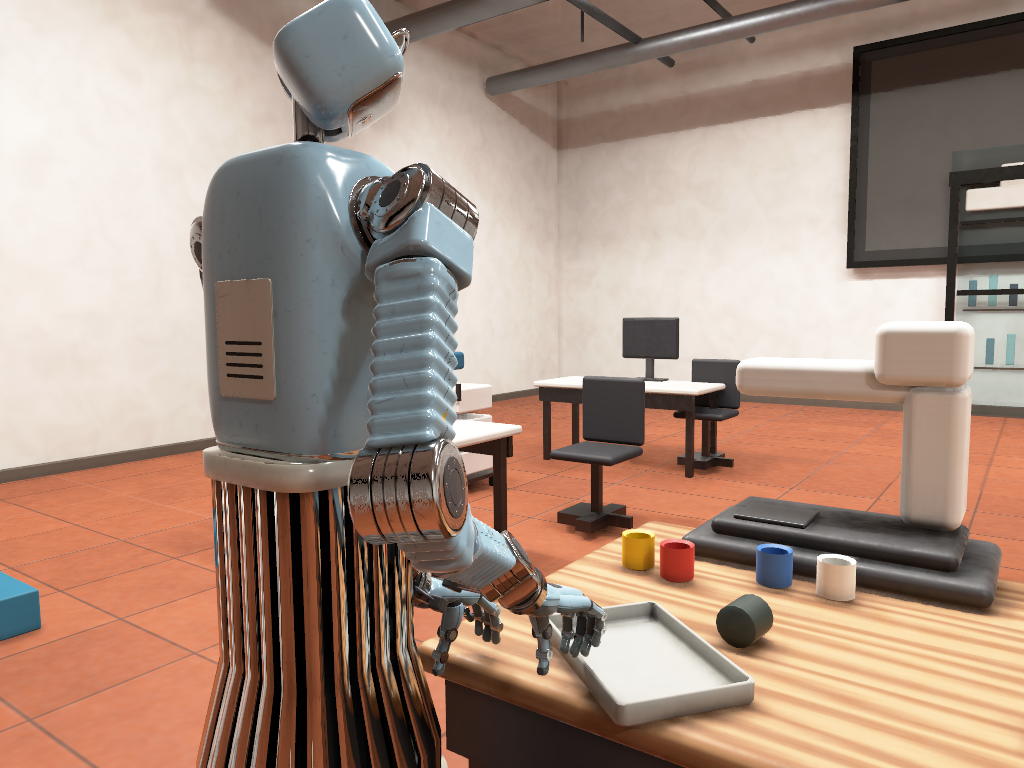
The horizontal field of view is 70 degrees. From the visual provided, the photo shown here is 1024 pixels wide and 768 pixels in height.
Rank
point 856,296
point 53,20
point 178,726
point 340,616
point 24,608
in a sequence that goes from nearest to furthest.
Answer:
point 340,616
point 178,726
point 24,608
point 53,20
point 856,296

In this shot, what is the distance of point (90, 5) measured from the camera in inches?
261.11

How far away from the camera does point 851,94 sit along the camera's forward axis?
10.193 meters

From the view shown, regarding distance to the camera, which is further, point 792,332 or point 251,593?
point 792,332

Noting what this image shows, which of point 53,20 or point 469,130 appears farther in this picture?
point 469,130

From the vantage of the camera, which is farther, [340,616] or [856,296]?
[856,296]

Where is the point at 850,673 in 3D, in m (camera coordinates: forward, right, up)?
(1.146, 0.528, -0.452)

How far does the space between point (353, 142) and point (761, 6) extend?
5823mm

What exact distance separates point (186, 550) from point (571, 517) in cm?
228.4

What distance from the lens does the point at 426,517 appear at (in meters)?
0.641

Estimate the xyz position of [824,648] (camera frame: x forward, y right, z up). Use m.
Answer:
(1.232, 0.525, -0.444)

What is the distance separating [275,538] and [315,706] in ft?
0.652

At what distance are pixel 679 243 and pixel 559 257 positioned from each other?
2278mm

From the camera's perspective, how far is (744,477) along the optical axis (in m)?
6.050

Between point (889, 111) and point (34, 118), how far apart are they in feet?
32.424

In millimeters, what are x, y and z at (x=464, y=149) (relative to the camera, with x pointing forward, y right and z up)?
(10948, -708, 3497)

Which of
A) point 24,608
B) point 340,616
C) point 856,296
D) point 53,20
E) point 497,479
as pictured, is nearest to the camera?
point 340,616

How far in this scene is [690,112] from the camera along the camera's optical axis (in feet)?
37.880

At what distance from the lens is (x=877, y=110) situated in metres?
9.885

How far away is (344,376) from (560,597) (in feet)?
1.406

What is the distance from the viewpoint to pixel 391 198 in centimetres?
77.9

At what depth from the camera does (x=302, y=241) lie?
0.803 m

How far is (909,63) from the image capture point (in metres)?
9.624
